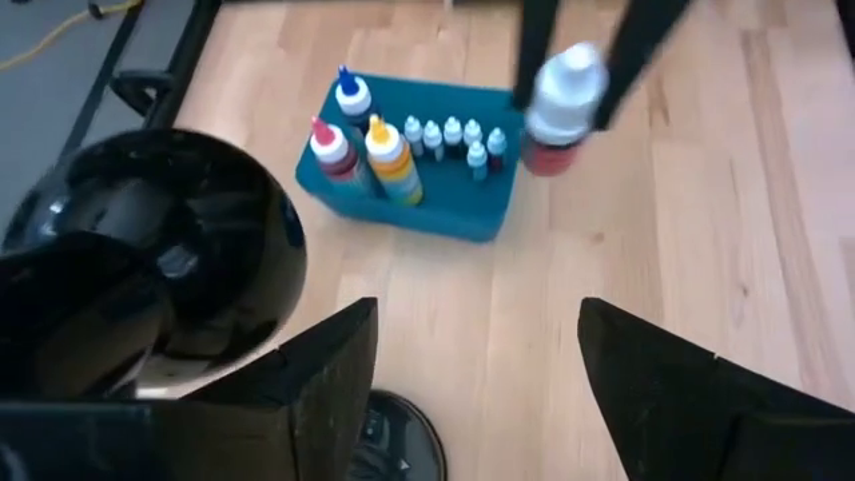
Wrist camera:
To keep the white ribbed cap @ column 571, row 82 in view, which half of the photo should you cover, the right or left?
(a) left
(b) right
(a) left
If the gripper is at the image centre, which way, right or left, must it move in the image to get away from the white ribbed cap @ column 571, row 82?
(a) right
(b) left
(b) left
